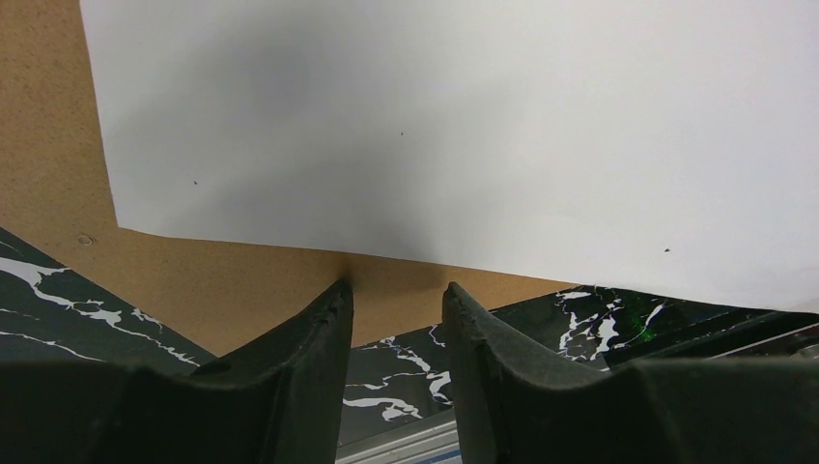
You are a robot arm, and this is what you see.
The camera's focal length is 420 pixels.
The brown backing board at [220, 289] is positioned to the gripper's left.
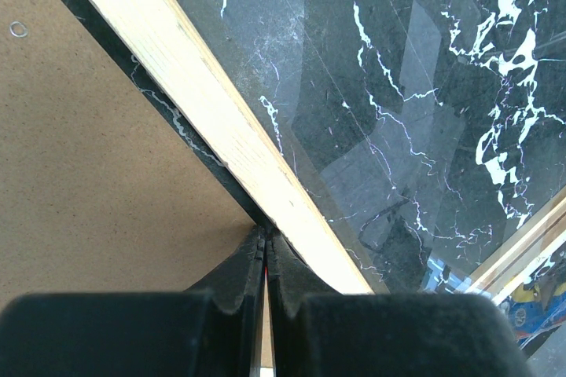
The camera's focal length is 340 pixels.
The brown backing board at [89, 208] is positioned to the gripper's left.
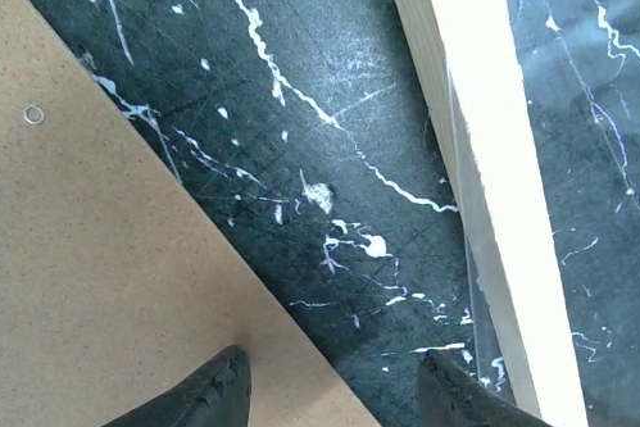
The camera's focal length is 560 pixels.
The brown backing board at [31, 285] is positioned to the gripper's left.
